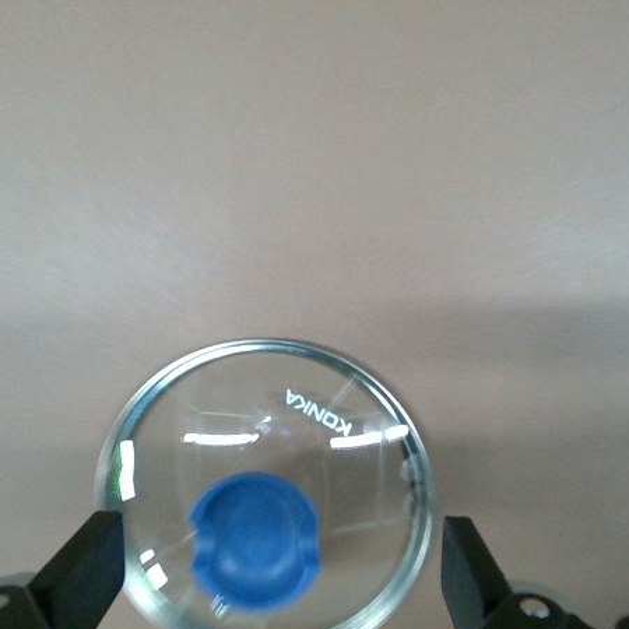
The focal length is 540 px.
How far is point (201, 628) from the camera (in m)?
0.291
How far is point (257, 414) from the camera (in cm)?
28.1
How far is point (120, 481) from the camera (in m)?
0.285
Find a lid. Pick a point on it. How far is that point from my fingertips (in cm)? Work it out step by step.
Where the fingertips would meet: pixel (283, 546), depth ≈ 16.4 cm
Lid: pixel (259, 530), depth ≈ 23.6 cm
Ahead = object depth − fingertip depth = 23.6 − 16.4 = 7.2 cm
Right of the fingertips ≈ -1.5 cm
Down from the fingertips ≈ 2.0 cm
Total distance = √(ahead² + right² + down²) = √(7.2² + (-1.5)² + 2.0²) = 7.6 cm
